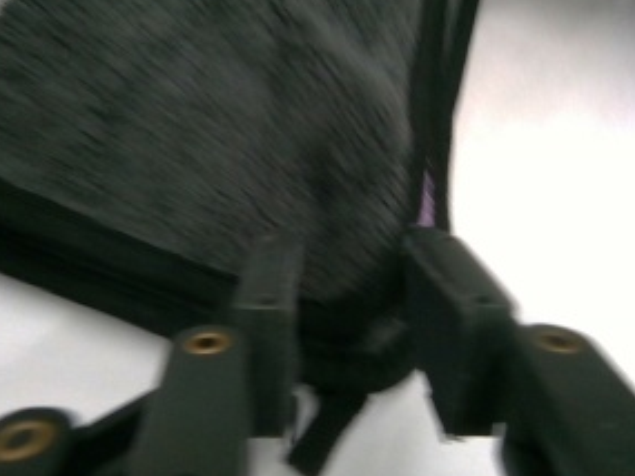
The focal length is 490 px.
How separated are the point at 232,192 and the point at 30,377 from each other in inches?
2.56

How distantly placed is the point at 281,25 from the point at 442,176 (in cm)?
7.0

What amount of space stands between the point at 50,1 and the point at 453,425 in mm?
141

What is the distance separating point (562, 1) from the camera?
0.23 m

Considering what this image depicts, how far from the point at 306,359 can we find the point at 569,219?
0.11m

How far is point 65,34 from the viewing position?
123 millimetres

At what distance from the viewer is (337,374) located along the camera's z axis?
0.12 m

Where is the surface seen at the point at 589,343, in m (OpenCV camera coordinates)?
(0.038, 0.015, 0.069)

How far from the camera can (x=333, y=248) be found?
0.11 m

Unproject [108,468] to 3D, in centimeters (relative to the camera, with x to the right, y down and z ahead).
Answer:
(-2.7, 2.9, 6.0)

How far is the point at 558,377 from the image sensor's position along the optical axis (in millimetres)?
62

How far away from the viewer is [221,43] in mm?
138

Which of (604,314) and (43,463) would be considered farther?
(604,314)

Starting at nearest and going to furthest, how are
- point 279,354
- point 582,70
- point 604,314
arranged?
point 279,354, point 604,314, point 582,70

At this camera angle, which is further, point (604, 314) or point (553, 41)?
point (553, 41)

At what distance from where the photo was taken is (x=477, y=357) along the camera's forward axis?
0.07 m

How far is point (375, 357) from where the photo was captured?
123 millimetres

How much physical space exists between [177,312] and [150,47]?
0.08 m

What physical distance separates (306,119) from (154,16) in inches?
2.41

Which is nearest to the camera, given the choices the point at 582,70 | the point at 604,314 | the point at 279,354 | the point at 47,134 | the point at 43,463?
the point at 43,463

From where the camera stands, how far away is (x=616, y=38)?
22.3cm

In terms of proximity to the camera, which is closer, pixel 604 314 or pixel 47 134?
pixel 47 134

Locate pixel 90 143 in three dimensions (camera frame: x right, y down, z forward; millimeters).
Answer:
(-52, -21, 107)
